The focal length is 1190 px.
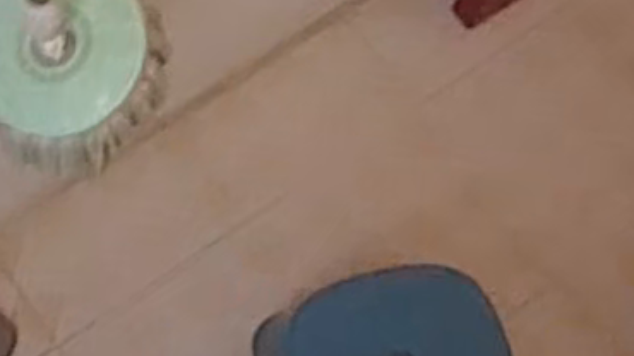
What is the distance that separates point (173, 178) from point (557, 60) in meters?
0.56

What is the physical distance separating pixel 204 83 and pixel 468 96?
1.219ft

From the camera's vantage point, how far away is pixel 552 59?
66.77 inches

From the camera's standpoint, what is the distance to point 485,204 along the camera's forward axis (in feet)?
5.67

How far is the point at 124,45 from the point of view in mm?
1010

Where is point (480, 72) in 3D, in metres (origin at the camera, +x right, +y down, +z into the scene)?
(0.227, -0.148, 1.705)

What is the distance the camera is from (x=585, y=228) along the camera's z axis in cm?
171.4

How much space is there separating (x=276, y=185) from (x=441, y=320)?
359 millimetres

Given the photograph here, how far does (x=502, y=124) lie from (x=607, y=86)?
148mm

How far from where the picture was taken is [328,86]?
5.578 ft

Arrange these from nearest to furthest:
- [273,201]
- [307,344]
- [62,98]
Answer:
[62,98]
[307,344]
[273,201]

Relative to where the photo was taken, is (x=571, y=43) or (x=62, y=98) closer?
(x=62, y=98)

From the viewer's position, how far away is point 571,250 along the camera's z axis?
171.5cm

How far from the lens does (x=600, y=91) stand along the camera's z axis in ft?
5.57

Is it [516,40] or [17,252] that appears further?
[516,40]

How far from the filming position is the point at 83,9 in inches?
39.76

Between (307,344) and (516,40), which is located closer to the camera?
(307,344)

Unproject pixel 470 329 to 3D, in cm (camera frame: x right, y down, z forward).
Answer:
(16.8, 16.8, 136.6)

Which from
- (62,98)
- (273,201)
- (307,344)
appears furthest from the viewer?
(273,201)

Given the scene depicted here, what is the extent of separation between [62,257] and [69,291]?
4.5 cm

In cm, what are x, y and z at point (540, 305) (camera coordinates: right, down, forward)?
(28.2, 16.2, 158.2)

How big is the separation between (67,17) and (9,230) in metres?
0.57

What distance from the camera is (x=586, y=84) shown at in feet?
5.56
